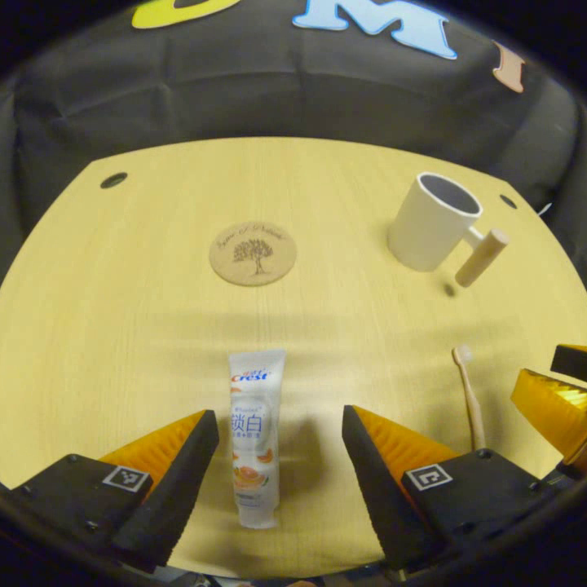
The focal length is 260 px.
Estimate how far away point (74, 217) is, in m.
0.335
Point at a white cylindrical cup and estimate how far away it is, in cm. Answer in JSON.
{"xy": [438, 214], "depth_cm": 21.9}
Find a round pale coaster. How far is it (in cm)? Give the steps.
Position in the image: (253, 247)
Edge pixels: (209, 253), (295, 253)
Size in pixels = 295 - 209 = 86 px
Physical size ≈ 10.1 cm
Distance from the camera = focal length * physical size / size in pixels = 260 * 10.1 / 86 = 30.5 cm
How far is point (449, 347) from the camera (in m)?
0.240
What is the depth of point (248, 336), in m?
0.239
